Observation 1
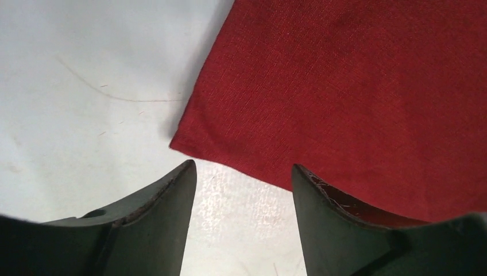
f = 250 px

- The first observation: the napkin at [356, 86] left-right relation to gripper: right
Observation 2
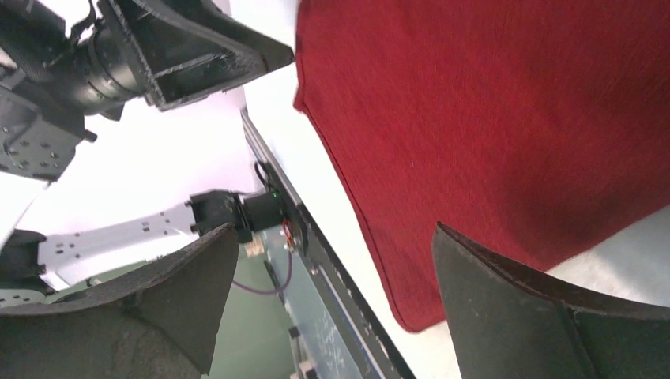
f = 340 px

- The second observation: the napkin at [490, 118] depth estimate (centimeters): 14
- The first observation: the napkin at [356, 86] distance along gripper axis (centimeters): 6
